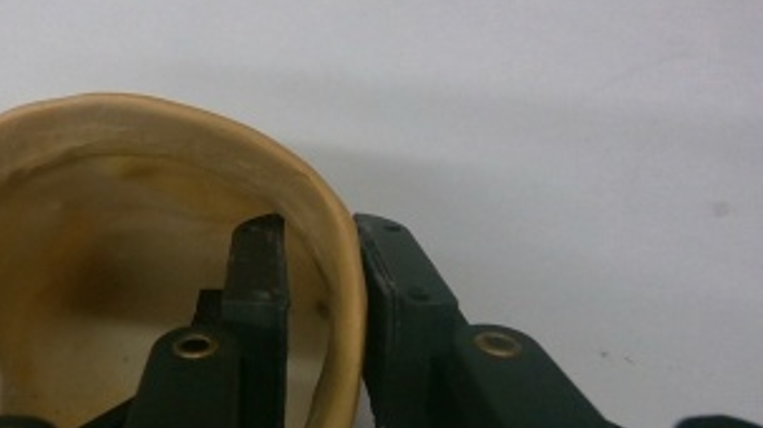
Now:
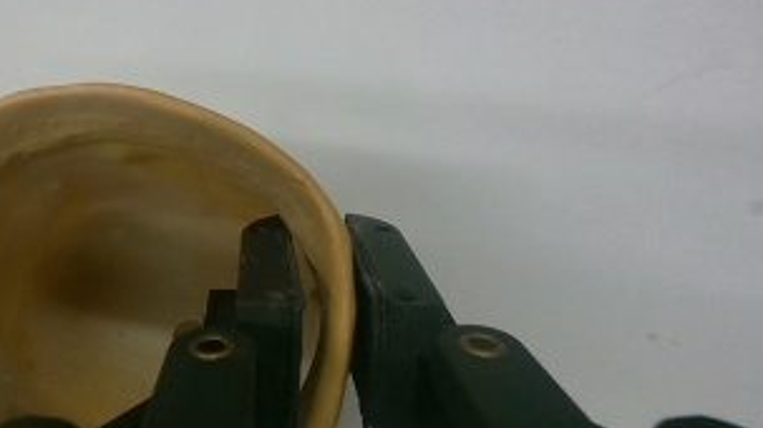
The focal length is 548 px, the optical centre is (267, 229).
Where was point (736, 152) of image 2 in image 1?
[692, 149]
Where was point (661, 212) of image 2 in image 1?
[610, 215]
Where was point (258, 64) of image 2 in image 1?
[181, 53]
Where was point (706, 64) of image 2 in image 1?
[660, 53]
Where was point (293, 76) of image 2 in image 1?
[218, 67]
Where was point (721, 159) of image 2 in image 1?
[676, 157]
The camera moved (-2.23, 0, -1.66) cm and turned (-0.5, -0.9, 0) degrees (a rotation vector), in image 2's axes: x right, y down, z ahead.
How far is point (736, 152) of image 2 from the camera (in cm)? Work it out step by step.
Match in image 1: (692, 149)
Lens distortion: small
Corrected for the turn = (692, 149) rotated by (0.5, 0.9, 0) degrees = (707, 143)
Parallax in x = 707 - 736 = -29 px
Pixels from centre = 707 - 267 = 440 px
Depth = (focal length × move right - pixels from centre × move ahead) / parallax = (548 × (-2.23) - 440 × (-1.66)) / (-29) = (-1222.04 - (-730.4)) / (-29) = -491.64 / (-29) = 17.0 cm
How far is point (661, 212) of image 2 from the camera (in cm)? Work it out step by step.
Match in image 1: (610, 215)
Lens distortion: small
Corrected for the turn = (610, 215) rotated by (0.5, 0.9, 0) degrees = (622, 210)
Parallax in x = 622 - 661 = -39 px
Pixels from centre = 622 - 267 = 355 px
Depth = (focal length × move right - pixels from centre × move ahead) / parallax = (548 × (-2.23) - 355 × (-1.66)) / (-39) = (-1222.04 - (-589.3)) / (-39) = -632.74 / (-39) = 16.2 cm
